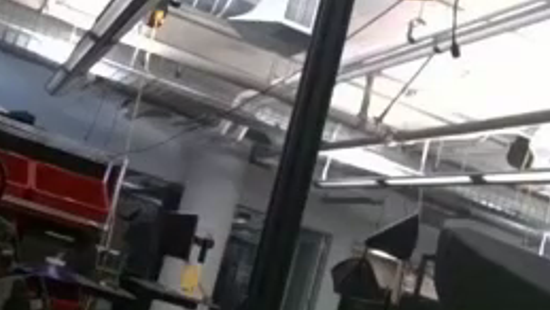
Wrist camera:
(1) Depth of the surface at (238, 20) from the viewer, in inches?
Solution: 141.6in
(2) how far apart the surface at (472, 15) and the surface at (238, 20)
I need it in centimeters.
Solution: 113.7cm
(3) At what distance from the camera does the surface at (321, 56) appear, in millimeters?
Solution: 866mm
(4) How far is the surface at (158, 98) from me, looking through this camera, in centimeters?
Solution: 498.5cm
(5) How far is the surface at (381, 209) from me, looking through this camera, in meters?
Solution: 5.040m
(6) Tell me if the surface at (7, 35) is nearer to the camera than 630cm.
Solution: yep
